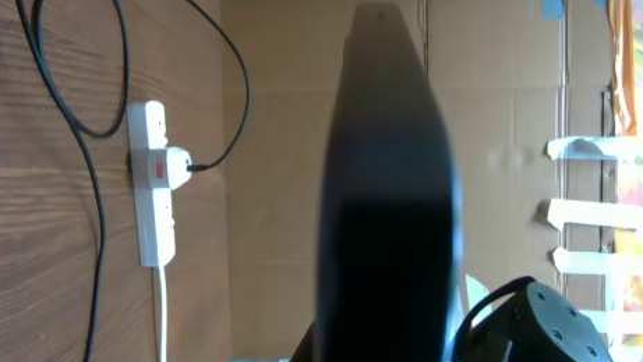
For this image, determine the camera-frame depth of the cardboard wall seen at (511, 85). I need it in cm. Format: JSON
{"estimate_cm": 95.8}
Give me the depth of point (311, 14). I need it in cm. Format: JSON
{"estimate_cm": 96.8}
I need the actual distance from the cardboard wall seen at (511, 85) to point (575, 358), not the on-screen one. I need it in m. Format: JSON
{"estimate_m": 0.835}
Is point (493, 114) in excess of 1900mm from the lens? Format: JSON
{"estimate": false}
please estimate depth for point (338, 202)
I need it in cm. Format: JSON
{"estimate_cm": 5.2}
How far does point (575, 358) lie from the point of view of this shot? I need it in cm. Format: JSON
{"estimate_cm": 22.9}
